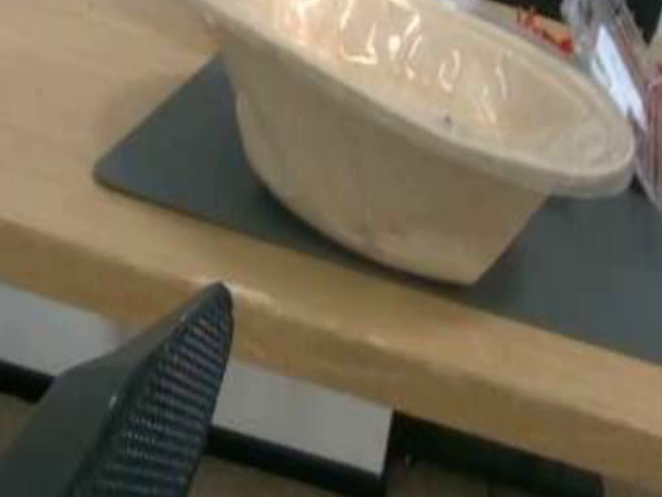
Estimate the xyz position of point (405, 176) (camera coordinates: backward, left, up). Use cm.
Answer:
(-21.6, -2.6, 1.8)

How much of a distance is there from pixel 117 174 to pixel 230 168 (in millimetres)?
46

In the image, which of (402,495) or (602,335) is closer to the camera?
(602,335)

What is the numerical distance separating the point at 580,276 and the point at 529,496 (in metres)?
0.982

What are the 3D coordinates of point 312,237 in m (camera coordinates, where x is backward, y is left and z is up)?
(-0.262, 0.006, 0.003)

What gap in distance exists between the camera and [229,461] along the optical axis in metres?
1.129

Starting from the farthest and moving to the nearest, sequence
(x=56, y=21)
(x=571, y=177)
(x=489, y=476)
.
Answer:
(x=489, y=476)
(x=56, y=21)
(x=571, y=177)

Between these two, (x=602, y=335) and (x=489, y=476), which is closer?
(x=602, y=335)

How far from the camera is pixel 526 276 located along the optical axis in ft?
0.877

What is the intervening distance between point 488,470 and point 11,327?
820 mm

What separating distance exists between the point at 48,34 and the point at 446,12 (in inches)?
8.57

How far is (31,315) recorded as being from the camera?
111.2 cm

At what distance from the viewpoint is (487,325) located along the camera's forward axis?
239 millimetres

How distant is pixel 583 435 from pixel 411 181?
0.091 meters

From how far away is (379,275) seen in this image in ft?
0.826

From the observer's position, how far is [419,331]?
23.0 cm

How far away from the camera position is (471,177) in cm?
20.8

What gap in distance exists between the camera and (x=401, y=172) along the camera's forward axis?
0.705 ft

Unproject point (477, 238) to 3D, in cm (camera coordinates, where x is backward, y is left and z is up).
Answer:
(-22.8, -5.4, 0.2)

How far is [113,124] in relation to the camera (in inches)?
12.10

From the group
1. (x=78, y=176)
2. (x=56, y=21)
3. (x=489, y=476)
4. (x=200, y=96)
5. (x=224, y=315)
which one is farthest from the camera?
(x=489, y=476)

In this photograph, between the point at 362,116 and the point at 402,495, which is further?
the point at 402,495

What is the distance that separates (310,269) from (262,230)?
2.6cm
